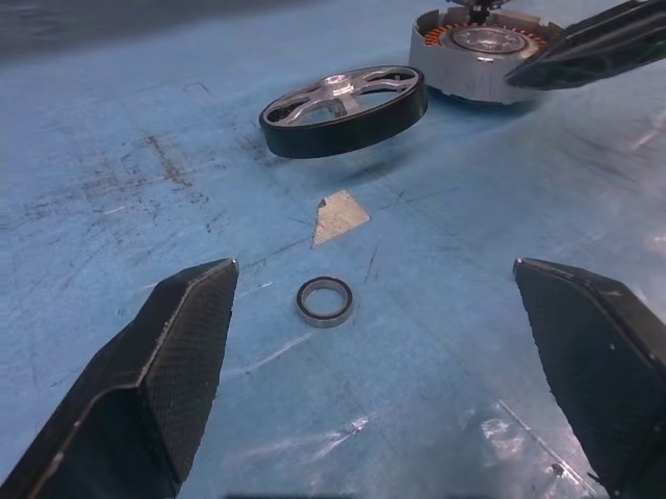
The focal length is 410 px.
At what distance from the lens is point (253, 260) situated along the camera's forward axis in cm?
16.0

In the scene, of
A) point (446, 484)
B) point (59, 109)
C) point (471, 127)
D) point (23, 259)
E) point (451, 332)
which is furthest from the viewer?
point (59, 109)

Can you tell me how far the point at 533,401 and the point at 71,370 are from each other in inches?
5.52

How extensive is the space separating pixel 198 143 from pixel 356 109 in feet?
0.32

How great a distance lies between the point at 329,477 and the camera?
0.10 metres

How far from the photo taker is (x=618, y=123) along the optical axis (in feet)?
0.76

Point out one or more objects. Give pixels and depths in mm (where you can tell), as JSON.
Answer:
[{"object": "paper scrap", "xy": [341, 216], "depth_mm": 178}, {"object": "tiny wire ring", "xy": [324, 301]}]

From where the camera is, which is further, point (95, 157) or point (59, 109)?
point (59, 109)

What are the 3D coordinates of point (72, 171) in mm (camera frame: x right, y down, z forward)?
(-134, -42, 207)

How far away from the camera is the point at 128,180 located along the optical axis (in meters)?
0.20

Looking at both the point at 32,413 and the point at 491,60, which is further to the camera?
the point at 491,60

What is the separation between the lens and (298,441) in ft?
0.36

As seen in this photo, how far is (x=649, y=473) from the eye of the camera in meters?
0.06

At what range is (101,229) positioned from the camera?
0.17m

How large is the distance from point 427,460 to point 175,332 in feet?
0.24

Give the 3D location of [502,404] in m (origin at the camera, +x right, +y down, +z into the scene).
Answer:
(0.048, 0.044, 0.117)

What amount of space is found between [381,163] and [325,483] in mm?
149

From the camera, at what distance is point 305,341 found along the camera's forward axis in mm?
133
